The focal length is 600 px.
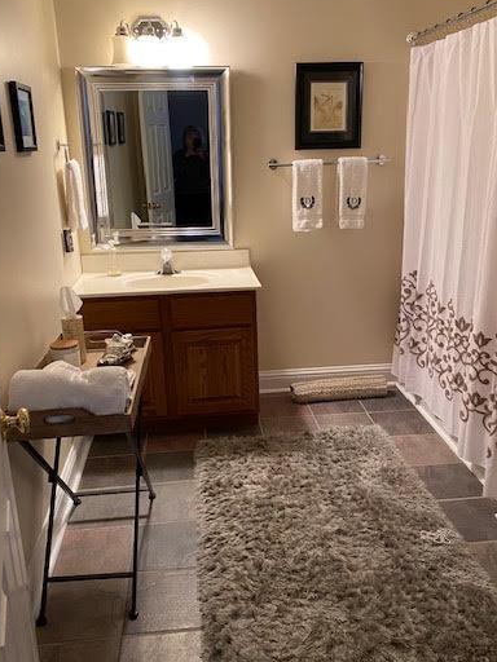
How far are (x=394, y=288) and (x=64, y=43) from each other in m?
2.27

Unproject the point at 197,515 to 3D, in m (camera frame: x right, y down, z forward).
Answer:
(-0.21, 0.77, 2.48)

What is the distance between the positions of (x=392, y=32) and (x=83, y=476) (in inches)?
110

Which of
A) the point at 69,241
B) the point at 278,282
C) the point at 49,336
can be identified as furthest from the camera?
the point at 278,282

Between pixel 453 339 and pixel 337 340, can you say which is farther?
pixel 337 340

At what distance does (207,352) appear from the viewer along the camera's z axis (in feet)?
10.1

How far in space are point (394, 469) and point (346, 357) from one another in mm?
1094

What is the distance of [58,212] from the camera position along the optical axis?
275 cm

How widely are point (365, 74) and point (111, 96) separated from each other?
137cm

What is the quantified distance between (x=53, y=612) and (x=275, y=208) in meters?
2.31

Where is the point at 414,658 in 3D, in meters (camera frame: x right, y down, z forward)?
(0.48, 0.95, 1.73)

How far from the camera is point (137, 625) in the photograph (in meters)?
1.94

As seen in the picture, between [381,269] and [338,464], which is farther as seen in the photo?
[381,269]

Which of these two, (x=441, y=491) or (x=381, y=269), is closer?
(x=441, y=491)

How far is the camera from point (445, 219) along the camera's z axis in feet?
9.08

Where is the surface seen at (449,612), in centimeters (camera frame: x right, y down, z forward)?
(64, 90, 190)

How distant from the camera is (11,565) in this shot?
1.16 meters

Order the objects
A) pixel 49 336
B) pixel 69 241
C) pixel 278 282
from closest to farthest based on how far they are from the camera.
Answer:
pixel 49 336
pixel 69 241
pixel 278 282

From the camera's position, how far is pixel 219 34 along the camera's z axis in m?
3.14

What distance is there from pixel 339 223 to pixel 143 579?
6.91 feet

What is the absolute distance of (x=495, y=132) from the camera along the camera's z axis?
7.32 ft

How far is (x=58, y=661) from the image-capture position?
1808 mm

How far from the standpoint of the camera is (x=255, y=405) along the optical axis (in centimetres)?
320
